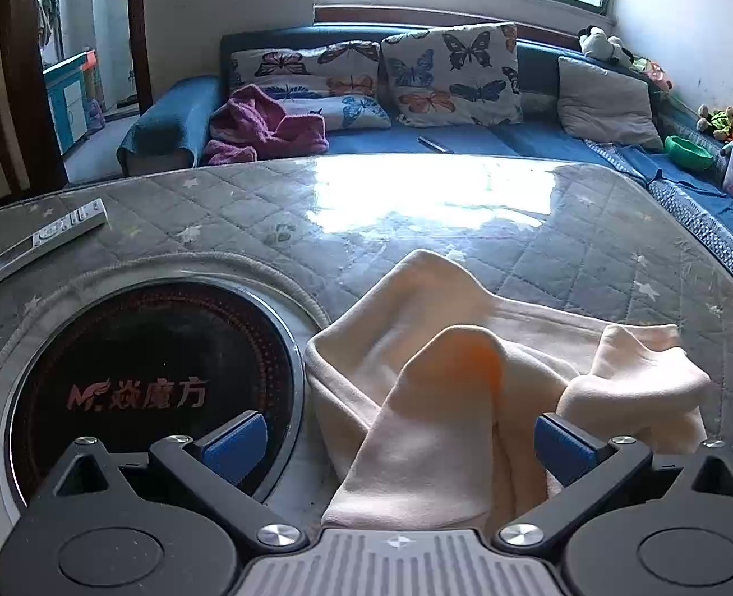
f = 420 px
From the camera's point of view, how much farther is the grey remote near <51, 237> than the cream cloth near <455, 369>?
about 13 centimeters
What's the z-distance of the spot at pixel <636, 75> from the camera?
about 172 centimeters
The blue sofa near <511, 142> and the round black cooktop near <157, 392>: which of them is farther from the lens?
the blue sofa
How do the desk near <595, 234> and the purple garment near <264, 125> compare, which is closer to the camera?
the desk
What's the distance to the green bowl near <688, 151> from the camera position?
about 145 centimeters
